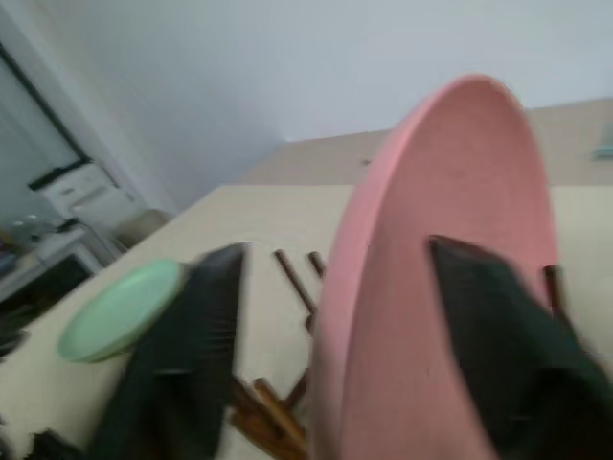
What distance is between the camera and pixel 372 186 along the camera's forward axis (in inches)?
3.63

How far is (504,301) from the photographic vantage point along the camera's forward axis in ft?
0.23

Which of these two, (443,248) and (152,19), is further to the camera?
(152,19)

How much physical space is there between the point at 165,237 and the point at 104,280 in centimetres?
14.1

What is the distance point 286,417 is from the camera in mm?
202

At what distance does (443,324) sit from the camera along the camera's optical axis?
8.6 cm

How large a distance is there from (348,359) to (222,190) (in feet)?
2.76

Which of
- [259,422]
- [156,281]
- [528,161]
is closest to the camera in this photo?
[528,161]

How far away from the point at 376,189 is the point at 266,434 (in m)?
0.23

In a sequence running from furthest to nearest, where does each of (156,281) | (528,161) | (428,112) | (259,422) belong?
(156,281) → (259,422) → (528,161) → (428,112)

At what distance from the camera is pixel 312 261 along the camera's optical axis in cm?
27.4

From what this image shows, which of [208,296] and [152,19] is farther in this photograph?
[152,19]

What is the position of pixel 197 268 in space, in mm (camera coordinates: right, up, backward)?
(-24, -9, -87)

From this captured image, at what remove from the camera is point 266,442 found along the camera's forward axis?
25.7 centimetres

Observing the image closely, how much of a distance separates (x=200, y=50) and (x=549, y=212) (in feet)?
2.94

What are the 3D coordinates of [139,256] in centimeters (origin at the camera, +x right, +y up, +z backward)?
(-32.8, -5.4, -75.9)

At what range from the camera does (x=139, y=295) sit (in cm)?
58.4

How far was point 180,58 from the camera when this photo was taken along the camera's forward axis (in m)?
0.96

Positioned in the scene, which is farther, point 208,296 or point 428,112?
point 428,112

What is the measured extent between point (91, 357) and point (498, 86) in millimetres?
519

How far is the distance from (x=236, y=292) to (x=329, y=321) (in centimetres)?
2.4

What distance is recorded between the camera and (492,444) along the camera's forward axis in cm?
7.2

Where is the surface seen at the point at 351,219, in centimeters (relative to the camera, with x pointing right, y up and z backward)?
(1.2, 0.2, -9.0)
